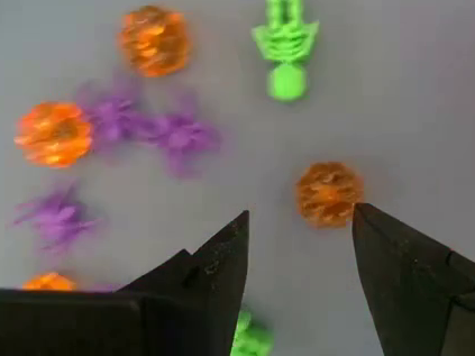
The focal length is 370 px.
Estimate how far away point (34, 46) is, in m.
0.136
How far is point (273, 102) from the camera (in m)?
0.130
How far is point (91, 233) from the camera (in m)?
0.143
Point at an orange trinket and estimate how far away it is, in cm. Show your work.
Position in the image: (328, 192)
Opposite edges: (295, 194), (363, 194)
Size in pixels = 363 - 295 = 68 px
True size ≈ 2.3 cm
Distance = focal length × true size / size in pixels = 370 × 2.3 / 68 = 12.5 cm
